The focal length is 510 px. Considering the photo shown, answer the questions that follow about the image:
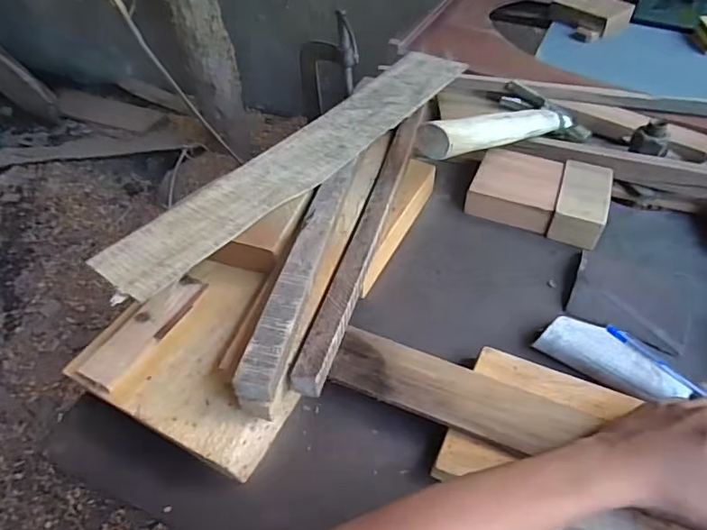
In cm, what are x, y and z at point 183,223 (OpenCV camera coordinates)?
(-14.1, -3.4, 42.0)

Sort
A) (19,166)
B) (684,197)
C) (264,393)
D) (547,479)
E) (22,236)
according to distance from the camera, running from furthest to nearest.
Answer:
(19,166) → (22,236) → (684,197) → (264,393) → (547,479)

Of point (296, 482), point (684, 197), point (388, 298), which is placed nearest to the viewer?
point (296, 482)

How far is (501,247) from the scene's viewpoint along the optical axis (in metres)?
0.53

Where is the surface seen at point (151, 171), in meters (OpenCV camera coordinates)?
(-0.630, -0.292, 1.580)

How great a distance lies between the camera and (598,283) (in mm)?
491

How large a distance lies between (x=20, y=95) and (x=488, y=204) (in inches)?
72.47

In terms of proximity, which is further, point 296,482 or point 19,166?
point 19,166

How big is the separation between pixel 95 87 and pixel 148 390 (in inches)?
72.79

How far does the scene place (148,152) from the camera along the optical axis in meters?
1.62

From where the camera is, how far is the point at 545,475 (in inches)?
11.80

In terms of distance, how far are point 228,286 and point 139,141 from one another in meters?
1.40

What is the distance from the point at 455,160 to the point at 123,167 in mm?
1329

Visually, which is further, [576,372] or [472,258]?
[472,258]

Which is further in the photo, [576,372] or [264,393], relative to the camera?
[576,372]

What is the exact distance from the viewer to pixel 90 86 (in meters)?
1.87

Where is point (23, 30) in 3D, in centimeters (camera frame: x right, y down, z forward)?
(-117.7, -83.9, 180.4)

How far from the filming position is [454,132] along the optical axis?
1.458 ft

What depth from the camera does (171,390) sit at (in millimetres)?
374

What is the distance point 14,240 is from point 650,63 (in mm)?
1612

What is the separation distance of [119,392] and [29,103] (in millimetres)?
1788

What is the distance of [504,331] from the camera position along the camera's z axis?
458 mm

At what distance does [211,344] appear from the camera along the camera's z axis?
1.324 feet
